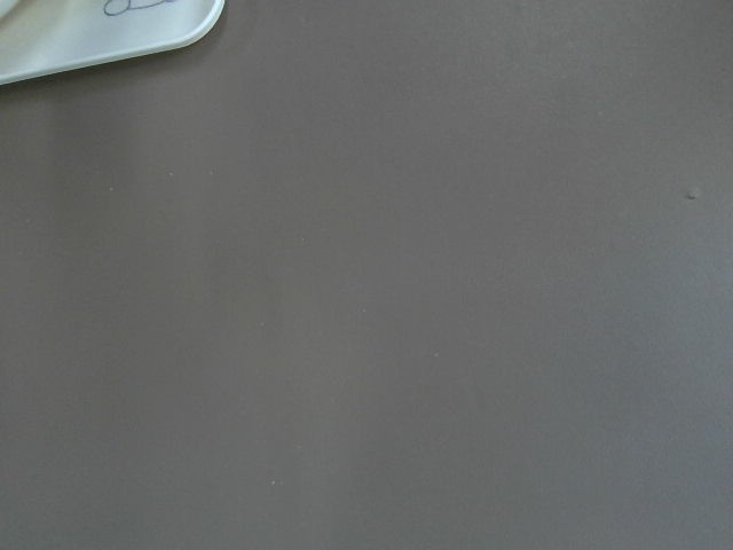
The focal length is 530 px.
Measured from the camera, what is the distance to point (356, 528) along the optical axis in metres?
0.289

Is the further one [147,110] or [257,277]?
[147,110]

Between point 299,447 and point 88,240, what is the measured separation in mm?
187

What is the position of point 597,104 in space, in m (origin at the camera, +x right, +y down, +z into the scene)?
(0.122, -0.090, 0.282)

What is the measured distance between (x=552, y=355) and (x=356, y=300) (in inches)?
4.28

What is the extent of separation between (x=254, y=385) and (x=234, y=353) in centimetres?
2.3

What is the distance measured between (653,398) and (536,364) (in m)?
0.058

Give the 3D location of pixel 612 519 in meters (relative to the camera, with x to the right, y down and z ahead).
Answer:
(0.122, 0.123, 0.264)

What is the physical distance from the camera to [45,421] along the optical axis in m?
0.333

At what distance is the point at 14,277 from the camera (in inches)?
13.62

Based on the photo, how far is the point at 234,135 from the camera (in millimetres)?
322

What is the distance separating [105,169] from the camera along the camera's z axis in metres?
0.339

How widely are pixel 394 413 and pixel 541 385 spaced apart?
7.9cm

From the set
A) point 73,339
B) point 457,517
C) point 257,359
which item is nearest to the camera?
point 457,517

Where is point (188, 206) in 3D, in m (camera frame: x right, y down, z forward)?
(-0.110, -0.041, 0.325)

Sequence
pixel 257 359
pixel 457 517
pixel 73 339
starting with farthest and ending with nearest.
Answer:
1. pixel 73 339
2. pixel 257 359
3. pixel 457 517

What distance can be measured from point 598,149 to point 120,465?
0.329 meters

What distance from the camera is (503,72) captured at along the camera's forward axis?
293mm

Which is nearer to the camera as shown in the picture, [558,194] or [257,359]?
[558,194]

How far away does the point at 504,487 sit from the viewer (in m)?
0.276

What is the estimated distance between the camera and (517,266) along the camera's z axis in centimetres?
28.4

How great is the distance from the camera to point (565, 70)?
28.7 cm

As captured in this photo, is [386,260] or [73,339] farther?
[73,339]
